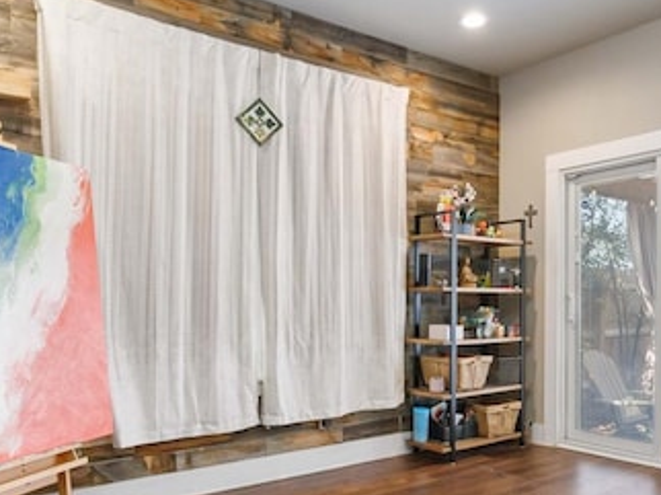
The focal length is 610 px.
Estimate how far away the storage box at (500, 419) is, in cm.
450.0
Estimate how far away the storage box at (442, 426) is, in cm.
439.5
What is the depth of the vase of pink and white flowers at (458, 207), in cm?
438.7
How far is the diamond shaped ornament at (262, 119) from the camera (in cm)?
356.4
